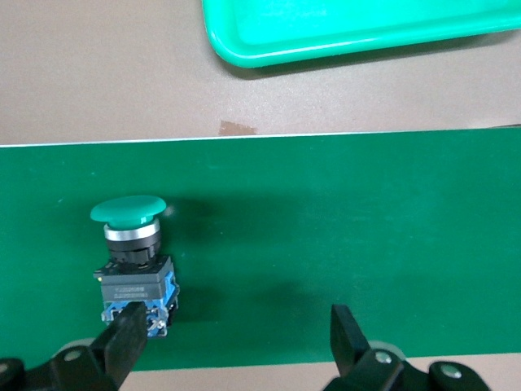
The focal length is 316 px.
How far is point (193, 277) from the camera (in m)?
0.194
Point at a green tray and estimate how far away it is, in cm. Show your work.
Pixel: (350, 24)
Edge pixels: (207, 34), (480, 34)
Span in pixels = 480 - 207 = 273 px
Real span ~ 19.7 cm
Depth = focal length * real span / span in pixels = 316 * 19.7 / 273 = 22.8 cm
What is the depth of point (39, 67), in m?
0.243
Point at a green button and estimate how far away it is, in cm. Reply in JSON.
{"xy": [131, 244], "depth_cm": 16.0}
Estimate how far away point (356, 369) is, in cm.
9.9
